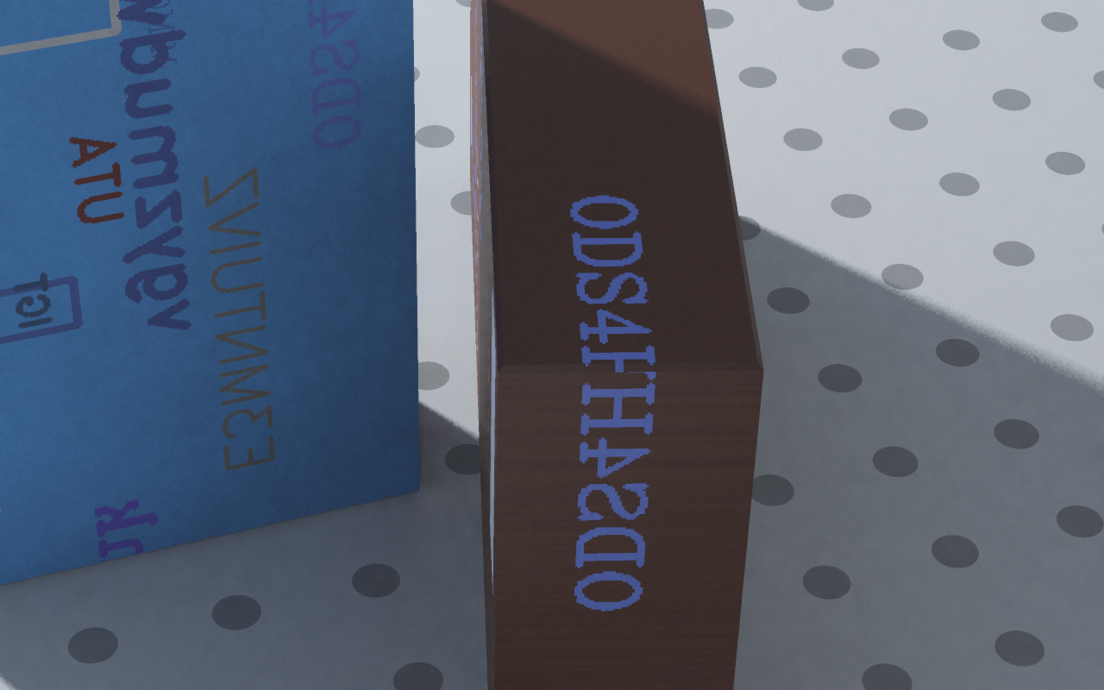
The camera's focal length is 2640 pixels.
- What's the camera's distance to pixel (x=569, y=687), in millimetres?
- 397 mm.
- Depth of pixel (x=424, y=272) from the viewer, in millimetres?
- 528 mm.
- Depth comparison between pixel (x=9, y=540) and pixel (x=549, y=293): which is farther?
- Pixel (x=9, y=540).
